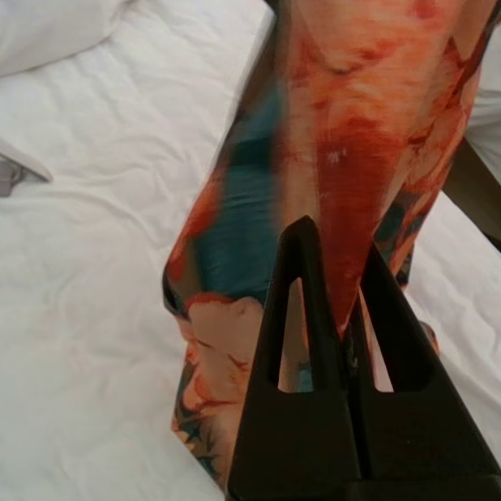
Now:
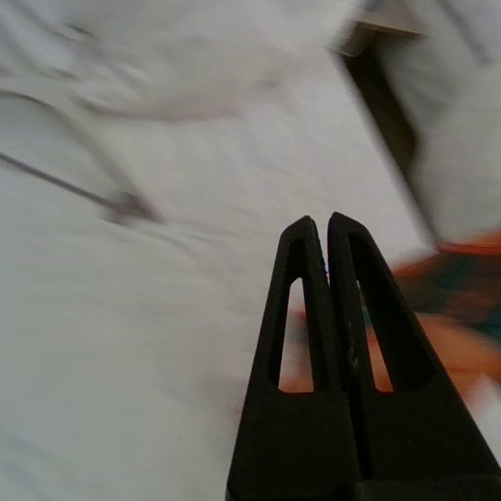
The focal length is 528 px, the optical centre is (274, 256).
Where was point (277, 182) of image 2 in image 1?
[173, 97]
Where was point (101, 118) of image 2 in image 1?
out of view
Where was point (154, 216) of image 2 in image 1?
[42, 176]
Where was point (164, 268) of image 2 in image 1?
[63, 226]
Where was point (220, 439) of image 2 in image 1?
[169, 386]
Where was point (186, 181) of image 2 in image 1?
[67, 128]
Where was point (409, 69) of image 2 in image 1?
out of view
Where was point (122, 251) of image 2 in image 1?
[9, 224]
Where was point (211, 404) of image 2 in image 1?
[151, 353]
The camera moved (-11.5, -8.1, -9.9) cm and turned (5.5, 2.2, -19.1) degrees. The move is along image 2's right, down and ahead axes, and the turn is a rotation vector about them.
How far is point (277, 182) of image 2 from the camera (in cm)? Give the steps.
Same point in image 1: (173, 97)
Lens distortion: small
With the camera's turn undone = (173, 97) rotated by (-5.5, -2.2, 19.1) degrees = (204, 122)
Shift in x = 204 - 277 = -73 px
Pixels from centre = 204 - 274 = -70 px
Depth = (focal length * move right - pixels from centre * move ahead) / shift = (528 * (-11.5) - (-70) * (-9.9)) / (-73) = (-6072 - 693) / (-73) = -6765 / (-73) = 92.7 cm
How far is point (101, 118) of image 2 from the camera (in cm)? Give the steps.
Same point in image 1: out of view, so can't triangulate
Estimated depth ~ 84.0 cm
